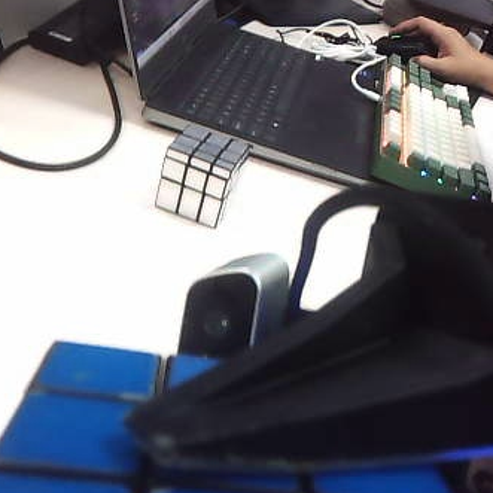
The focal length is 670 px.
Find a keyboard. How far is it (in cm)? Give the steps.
Location: (243, 99)
Edges: (207, 70), (290, 103)
Span in pixels = sqrt((290 - 207)**2 + (103 - 70)**2) = 89 px
True span ~ 10.7 cm
Distance = focal length * true span / span in pixels = 670 * 10.7 / 89 = 80.6 cm
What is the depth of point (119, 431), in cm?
9.1
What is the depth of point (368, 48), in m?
1.037
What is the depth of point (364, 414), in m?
0.089
